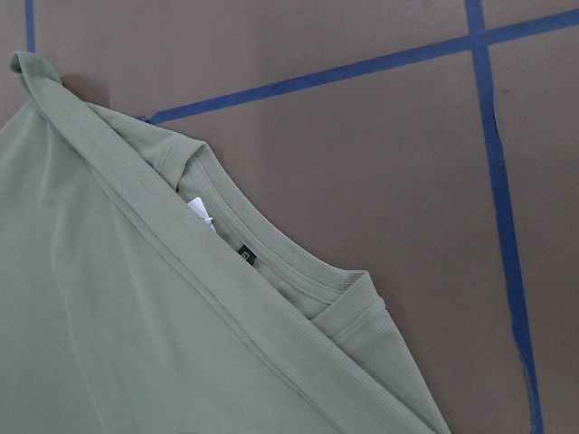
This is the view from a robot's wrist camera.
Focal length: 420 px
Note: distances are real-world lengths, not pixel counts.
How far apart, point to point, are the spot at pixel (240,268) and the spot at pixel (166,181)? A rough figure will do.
~0.10 m
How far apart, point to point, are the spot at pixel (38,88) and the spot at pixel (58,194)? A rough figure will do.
~0.10 m
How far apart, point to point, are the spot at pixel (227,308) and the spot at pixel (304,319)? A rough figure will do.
~0.06 m
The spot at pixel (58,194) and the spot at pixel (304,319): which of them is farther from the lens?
That would be the spot at pixel (58,194).
